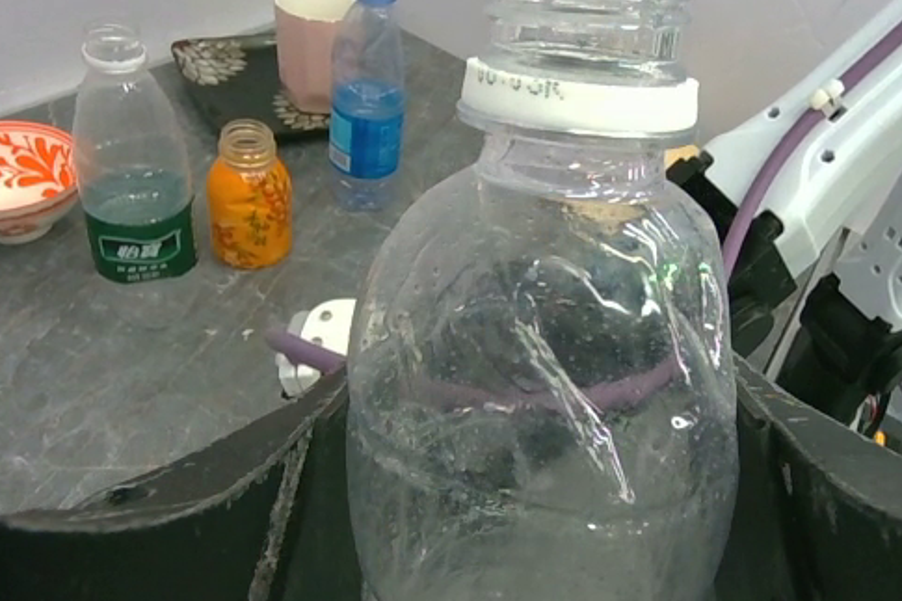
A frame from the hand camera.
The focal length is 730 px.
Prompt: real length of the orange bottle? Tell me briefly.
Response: Roughly 12 cm at its longest.

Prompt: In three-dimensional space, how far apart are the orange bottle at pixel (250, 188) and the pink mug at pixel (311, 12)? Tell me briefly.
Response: About 27 cm, straight-line.

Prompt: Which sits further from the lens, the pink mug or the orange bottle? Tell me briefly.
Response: That's the pink mug.

